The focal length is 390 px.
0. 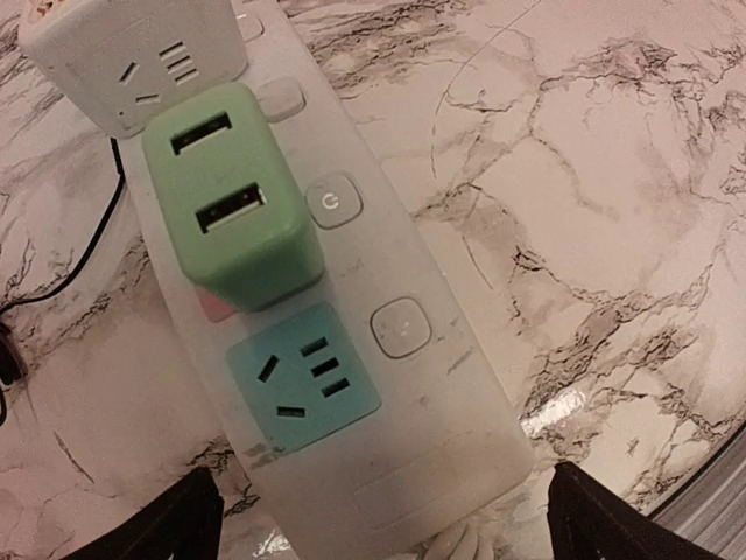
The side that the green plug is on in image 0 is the left.
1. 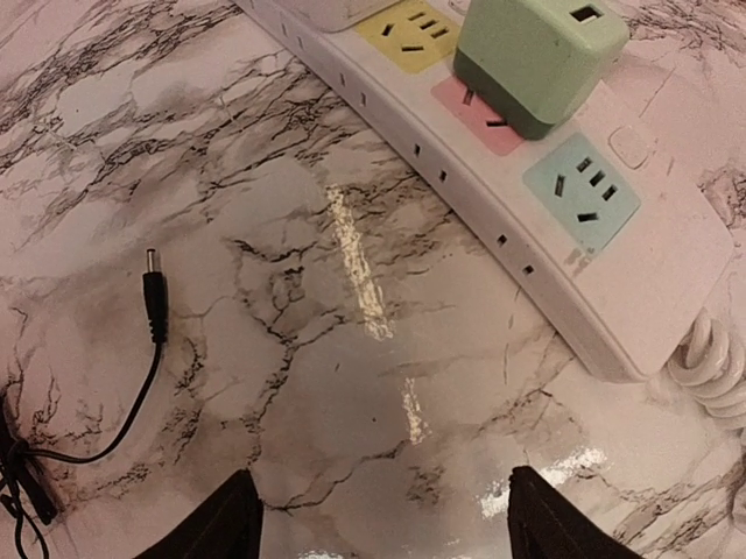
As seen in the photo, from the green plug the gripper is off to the left.
